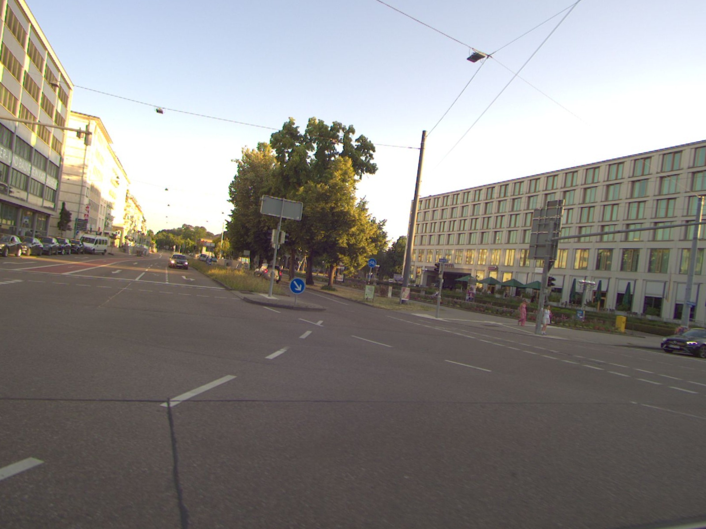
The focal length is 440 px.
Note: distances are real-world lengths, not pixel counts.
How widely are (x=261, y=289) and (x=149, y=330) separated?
15.8m

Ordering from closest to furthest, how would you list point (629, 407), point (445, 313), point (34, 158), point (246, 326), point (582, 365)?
point (629, 407), point (246, 326), point (582, 365), point (445, 313), point (34, 158)

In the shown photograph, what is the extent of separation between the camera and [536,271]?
75054 mm

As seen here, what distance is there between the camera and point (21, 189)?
48.8 meters

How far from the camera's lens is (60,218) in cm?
7621

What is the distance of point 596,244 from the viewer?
6548 centimetres

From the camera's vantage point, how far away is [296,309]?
55.1 feet

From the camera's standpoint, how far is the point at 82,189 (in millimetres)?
77389

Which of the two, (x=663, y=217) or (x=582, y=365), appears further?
(x=663, y=217)

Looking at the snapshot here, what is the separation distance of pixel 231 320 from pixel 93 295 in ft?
16.7

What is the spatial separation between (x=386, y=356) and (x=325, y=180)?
34027 mm

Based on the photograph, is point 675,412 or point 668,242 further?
point 668,242

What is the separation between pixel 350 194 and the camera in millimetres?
35941

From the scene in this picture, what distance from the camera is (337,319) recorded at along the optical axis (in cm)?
1520

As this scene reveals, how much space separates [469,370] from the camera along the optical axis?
8453mm

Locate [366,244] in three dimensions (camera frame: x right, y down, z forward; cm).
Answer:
(113, -162, 3799)

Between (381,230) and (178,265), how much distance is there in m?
21.1

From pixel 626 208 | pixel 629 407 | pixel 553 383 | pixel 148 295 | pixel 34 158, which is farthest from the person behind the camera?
pixel 626 208

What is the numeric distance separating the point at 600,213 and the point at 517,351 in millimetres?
62365

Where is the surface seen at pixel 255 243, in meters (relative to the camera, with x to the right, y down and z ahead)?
(-13.99, -2.91, 62.45)

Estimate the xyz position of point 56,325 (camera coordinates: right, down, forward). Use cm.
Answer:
(-513, 102, 749)

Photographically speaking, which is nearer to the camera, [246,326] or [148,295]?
[246,326]

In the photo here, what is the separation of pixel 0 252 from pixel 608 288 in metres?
68.9
